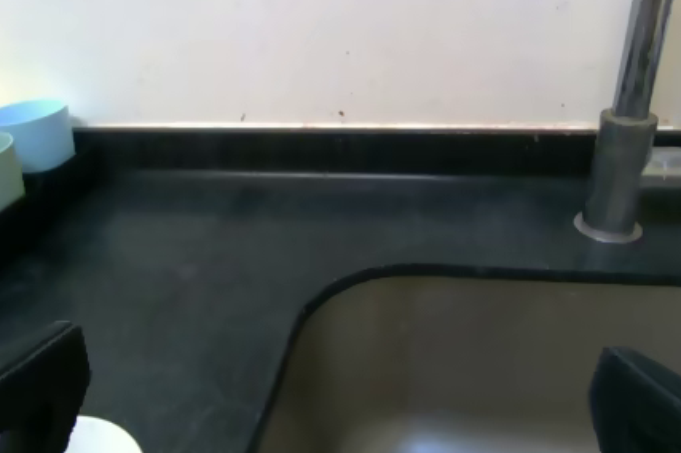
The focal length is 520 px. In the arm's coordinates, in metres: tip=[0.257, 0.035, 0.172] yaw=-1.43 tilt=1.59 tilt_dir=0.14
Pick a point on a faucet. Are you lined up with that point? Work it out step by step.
Faucet: pixel (645, 64)
Spot straight below the gripper: below the image
Error right in the image: about 0.196 m
Error up in the image: about 0.274 m
Image right, in the arm's axes = (cos(yaw), sin(yaw)) = (cos(-1.43), sin(-1.43)) = (0.140, -0.990)
Image up, in the arm's axes = (-sin(yaw), cos(yaw)) = (0.990, 0.140)
Move = error right * image right + error up * image up = 0.196 * (0.140, -0.990) + 0.274 * (0.990, 0.140) = (0.299, -0.156) m
Target = tip + move = (0.257, 0.035) + (0.299, -0.156) = (0.556, -0.121) m
Distance to move = sqrt(0.299^2 + (-0.156)^2) = 0.337 m
Lined up (within 0.02 m)? 0.337 >= 0.02, so no
